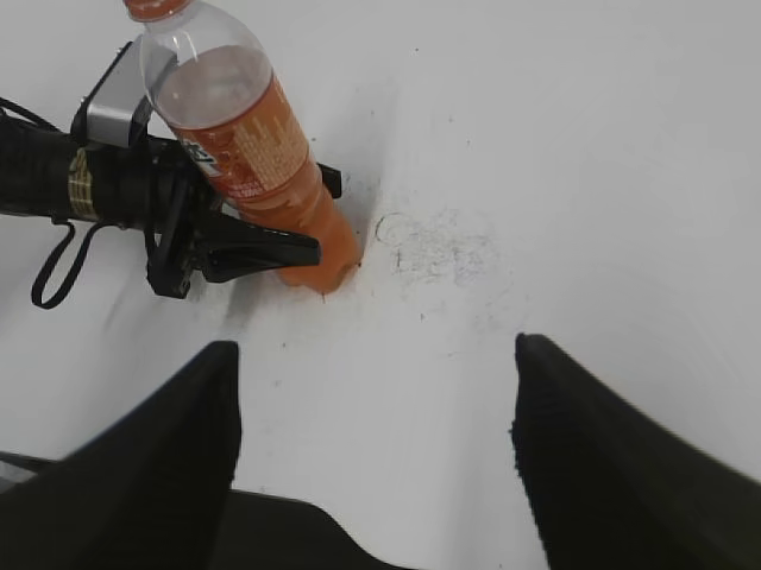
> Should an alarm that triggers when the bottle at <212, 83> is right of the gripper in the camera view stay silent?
yes
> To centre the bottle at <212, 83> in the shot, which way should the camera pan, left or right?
left
